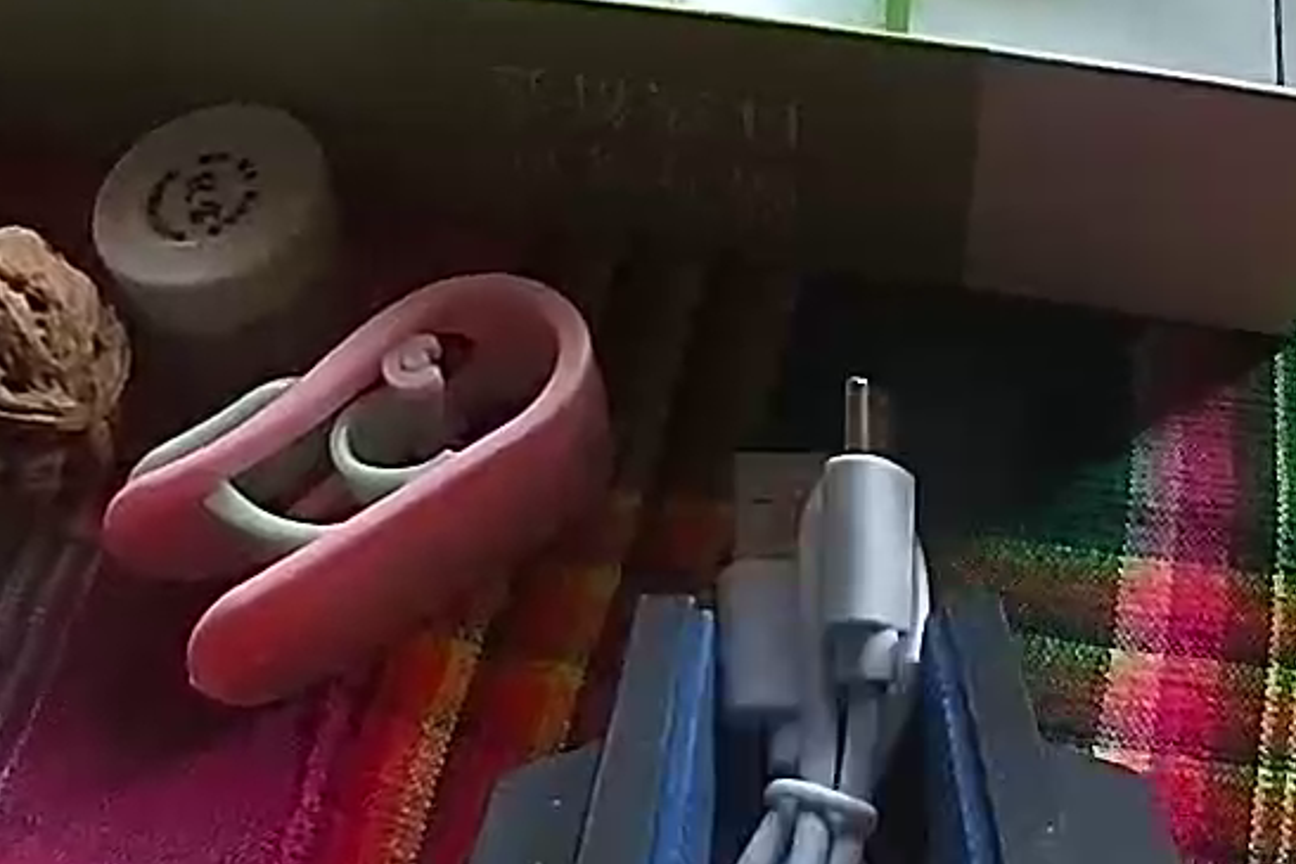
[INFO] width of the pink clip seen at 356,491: 25 millimeters
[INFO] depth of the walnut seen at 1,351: 124 millimeters
